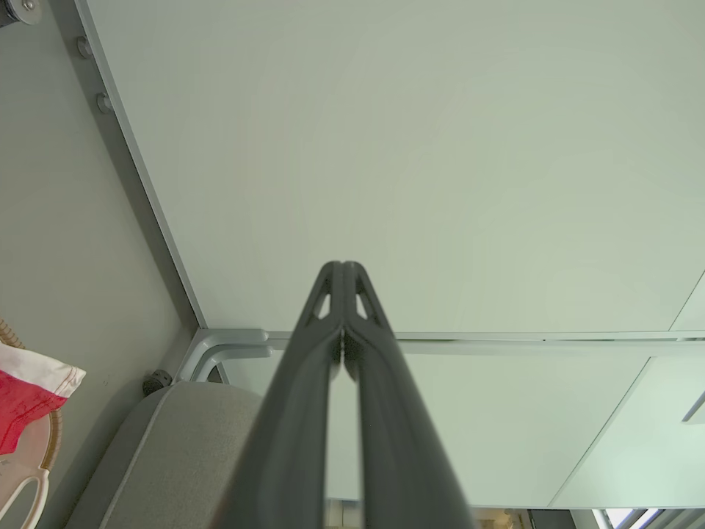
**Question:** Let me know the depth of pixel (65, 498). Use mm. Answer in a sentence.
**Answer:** The photo places pixel (65, 498) at a depth of 562 mm.

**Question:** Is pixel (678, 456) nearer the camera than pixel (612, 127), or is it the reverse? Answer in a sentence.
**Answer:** Of pixel (612, 127) and pixel (678, 456), the one nearer the lens is pixel (612, 127).

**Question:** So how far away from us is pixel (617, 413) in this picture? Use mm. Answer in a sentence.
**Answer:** From the lens, pixel (617, 413) is about 1092 mm away.

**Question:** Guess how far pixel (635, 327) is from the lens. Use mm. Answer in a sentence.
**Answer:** The distance between the lens and pixel (635, 327) is 881 mm.

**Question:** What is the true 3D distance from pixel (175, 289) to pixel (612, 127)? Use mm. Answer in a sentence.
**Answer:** Pixel (612, 127) lies at a distance from pixel (175, 289) of about 998 mm.

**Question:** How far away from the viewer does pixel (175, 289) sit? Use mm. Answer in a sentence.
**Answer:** The z-distance from the camera to pixel (175, 289) is 918 mm.

